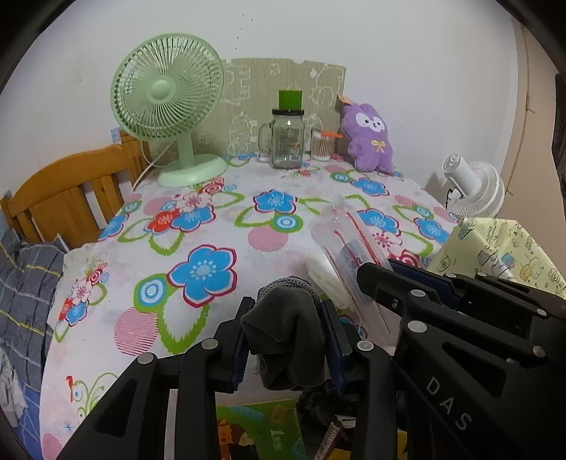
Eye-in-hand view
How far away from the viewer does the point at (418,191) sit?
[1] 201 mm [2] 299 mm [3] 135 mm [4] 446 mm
[4] 446 mm
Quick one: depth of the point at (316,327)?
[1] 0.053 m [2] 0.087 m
[2] 0.087 m
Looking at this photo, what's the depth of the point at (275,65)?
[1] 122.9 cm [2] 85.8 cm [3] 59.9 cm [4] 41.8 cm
[4] 41.8 cm
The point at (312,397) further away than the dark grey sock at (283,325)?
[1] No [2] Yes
[2] Yes
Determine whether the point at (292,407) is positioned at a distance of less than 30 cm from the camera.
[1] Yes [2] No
[1] Yes
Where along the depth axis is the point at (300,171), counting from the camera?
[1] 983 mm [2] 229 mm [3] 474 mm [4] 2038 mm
[3] 474 mm
